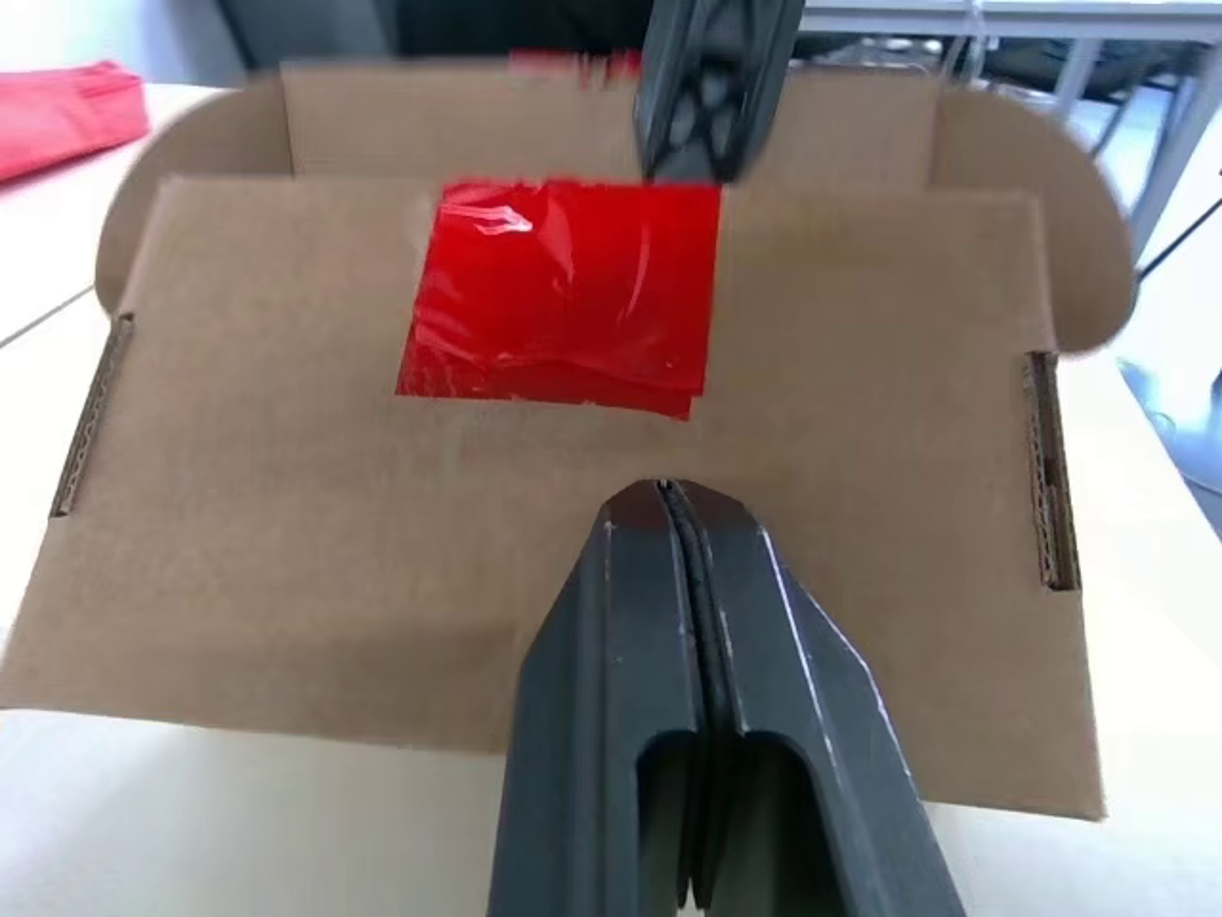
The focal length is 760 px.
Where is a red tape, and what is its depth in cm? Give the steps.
Pixel: (566, 291)
Edge pixels: (422, 279), (711, 303)
Apparent size = √((711 − 422)² + (303 − 279)²) = 290 px
Physical size ≈ 4.4 cm
Distance = focal length × physical size ÷ apparent size = 760 × 4.4 ÷ 290 = 11.5 cm
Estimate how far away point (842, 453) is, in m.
0.104
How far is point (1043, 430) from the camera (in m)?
0.103
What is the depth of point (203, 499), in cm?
10.9
